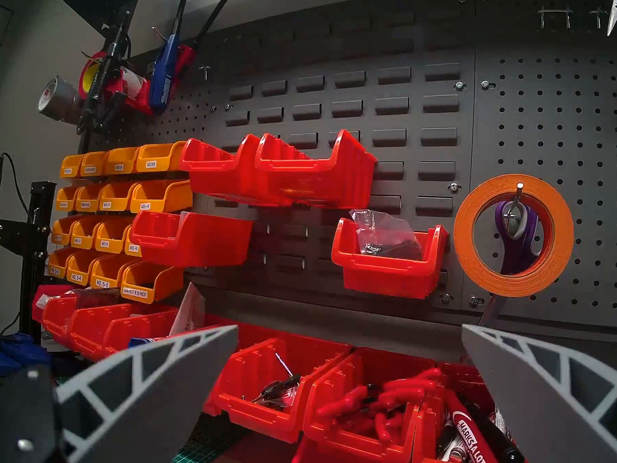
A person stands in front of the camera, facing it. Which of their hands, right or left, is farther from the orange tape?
right

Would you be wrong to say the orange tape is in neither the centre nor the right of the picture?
yes

